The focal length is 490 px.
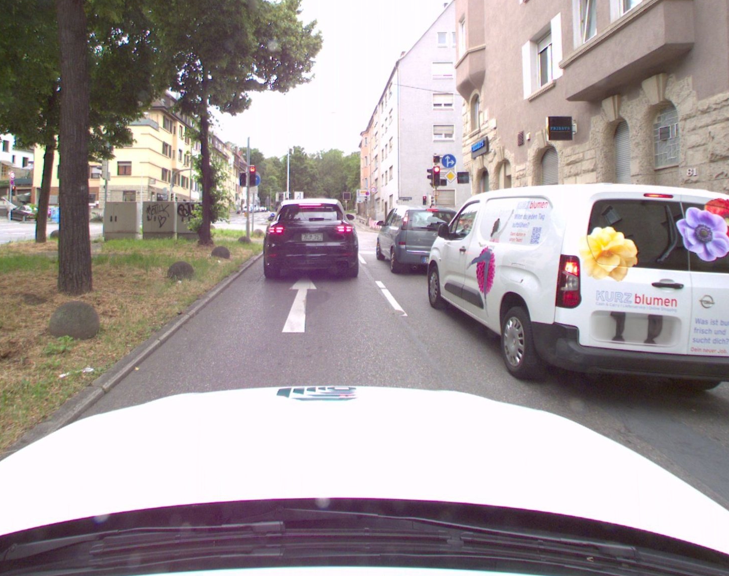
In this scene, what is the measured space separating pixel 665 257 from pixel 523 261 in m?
1.06

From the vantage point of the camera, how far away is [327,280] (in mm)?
9956

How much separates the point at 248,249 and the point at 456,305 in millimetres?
9181

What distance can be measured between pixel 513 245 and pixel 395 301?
3.17 metres

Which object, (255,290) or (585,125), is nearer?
(255,290)

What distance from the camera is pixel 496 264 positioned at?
5.25 m

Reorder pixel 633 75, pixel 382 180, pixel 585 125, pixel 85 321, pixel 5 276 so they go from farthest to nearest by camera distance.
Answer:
pixel 382 180 > pixel 585 125 > pixel 633 75 > pixel 5 276 > pixel 85 321

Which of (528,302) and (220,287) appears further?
(220,287)

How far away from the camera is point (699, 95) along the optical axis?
8.77 meters

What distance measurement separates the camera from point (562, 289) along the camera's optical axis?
4.21m

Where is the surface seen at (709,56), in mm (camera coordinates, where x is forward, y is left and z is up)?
(8449, -5811, 3900)

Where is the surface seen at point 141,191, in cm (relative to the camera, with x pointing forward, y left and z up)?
(4637, 2267, 948)

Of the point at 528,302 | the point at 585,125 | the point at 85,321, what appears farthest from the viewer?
the point at 585,125

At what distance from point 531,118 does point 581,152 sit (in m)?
3.28

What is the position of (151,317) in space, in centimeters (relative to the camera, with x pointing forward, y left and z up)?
(609, 273, -36)

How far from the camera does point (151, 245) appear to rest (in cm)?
1374

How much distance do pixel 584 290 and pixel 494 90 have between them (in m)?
16.4

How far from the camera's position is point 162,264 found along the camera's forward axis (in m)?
9.79

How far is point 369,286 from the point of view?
368 inches

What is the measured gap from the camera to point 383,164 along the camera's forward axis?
2057 inches

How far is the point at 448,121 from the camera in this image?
1583 inches

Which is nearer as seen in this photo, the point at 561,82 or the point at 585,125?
the point at 585,125

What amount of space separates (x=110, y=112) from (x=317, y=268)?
16.0ft
